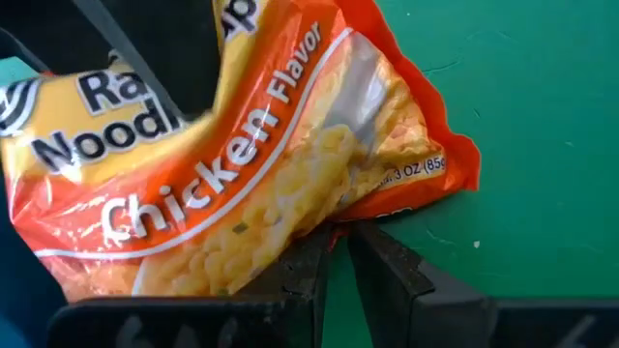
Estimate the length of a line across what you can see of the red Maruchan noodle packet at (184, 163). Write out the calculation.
Actual size ≈ 11.9 cm
Opposite edges: (18, 230), (417, 70)
Apparent size = √((417 - 18)² + (230 - 70)²) = 430 px
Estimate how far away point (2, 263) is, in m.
0.120
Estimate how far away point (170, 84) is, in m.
0.060
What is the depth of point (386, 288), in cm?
7.2
